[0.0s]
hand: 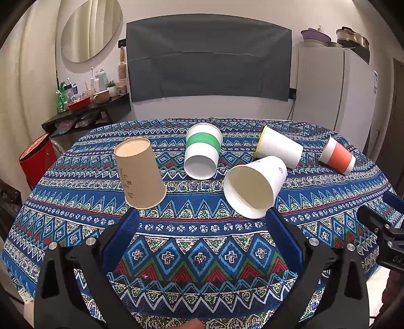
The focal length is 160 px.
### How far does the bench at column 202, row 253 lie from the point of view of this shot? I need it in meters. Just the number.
0.157

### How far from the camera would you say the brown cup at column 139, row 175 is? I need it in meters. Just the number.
0.184

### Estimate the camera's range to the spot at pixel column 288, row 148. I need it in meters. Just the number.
0.266

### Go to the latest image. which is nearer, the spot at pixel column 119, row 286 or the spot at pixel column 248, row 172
spot at pixel column 119, row 286

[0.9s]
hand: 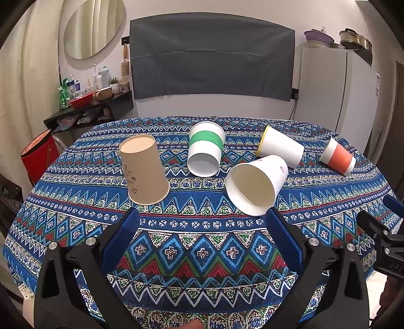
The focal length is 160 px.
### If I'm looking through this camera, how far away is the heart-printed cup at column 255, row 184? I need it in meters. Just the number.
0.197

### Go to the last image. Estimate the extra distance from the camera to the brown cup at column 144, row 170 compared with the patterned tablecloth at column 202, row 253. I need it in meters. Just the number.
0.032

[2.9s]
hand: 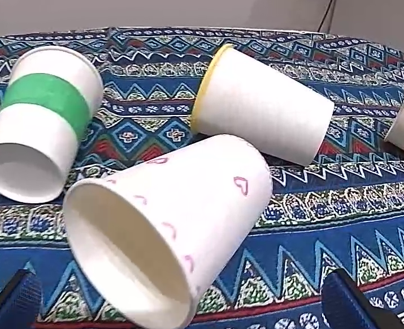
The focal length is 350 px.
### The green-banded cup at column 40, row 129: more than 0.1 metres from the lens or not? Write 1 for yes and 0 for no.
1

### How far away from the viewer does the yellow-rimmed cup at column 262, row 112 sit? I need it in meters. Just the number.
0.230

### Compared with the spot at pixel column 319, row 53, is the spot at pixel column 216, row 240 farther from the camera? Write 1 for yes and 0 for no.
0

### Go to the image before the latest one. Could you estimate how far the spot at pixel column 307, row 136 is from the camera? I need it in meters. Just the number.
0.444

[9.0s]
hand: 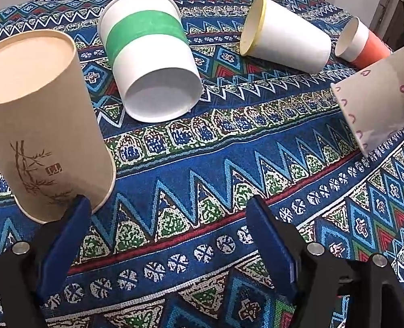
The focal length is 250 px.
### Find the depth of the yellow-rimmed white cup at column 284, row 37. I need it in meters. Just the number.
0.211

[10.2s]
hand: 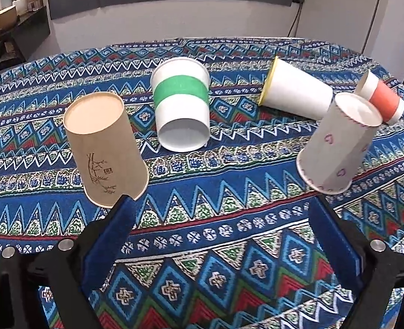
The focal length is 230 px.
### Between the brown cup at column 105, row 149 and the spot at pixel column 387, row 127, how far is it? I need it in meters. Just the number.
0.418

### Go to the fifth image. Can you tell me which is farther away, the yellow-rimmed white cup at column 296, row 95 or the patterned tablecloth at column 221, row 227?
yellow-rimmed white cup

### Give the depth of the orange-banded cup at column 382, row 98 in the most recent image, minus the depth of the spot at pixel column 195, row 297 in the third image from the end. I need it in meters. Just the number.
0.161

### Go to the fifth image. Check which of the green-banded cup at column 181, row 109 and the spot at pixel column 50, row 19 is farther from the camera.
spot at pixel column 50, row 19

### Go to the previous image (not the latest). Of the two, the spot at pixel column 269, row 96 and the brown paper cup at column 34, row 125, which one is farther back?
spot at pixel column 269, row 96

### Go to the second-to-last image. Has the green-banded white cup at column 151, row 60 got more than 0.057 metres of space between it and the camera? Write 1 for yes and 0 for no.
1

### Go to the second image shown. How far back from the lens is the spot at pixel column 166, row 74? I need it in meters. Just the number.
0.871

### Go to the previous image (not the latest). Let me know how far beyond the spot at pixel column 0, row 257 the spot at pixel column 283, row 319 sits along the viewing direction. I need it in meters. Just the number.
0.056

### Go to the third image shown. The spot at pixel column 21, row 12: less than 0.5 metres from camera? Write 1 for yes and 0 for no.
0

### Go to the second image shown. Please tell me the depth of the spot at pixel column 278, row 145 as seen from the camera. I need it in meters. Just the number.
0.275

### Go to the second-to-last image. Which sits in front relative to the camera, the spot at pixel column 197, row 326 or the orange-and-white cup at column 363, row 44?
spot at pixel column 197, row 326

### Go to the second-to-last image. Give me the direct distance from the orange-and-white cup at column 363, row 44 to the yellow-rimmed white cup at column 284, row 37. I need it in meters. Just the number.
0.163

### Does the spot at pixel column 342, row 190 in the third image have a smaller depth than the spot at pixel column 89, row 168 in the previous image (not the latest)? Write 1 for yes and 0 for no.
0

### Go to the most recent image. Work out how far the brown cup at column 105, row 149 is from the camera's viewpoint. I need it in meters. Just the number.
0.157

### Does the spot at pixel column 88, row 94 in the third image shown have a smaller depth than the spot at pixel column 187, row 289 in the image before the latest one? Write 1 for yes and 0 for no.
0

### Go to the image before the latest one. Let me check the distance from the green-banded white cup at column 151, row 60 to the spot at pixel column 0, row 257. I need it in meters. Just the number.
0.126

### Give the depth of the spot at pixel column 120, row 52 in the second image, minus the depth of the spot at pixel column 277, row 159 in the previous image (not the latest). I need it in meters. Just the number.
0.561

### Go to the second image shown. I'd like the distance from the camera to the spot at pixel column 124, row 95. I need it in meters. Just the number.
0.829

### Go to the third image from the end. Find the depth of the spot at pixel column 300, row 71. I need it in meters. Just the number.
0.402

